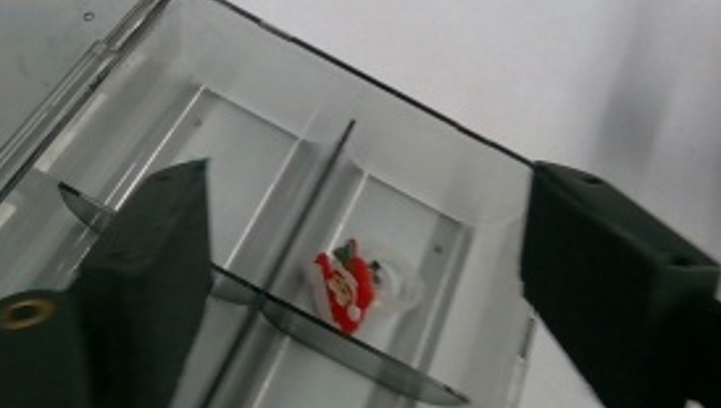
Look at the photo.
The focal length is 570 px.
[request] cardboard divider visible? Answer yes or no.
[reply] No
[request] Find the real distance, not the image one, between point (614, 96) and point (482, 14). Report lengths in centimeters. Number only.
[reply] 6.6
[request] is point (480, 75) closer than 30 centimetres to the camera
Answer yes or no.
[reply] Yes
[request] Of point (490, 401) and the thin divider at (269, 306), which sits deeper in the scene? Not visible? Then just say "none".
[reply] point (490, 401)
